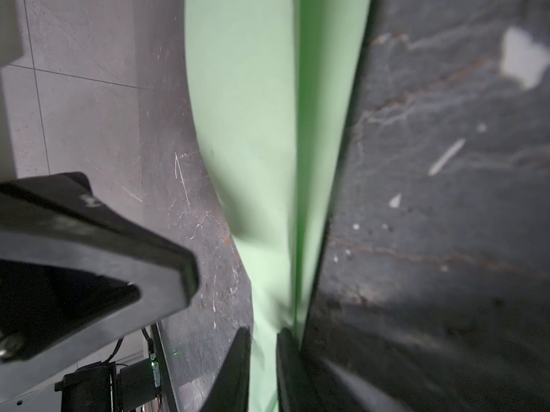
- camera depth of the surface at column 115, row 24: 493 millimetres
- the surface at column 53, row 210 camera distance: 81 millimetres
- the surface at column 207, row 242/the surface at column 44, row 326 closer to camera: the surface at column 44, row 326
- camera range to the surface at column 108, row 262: 68 millimetres
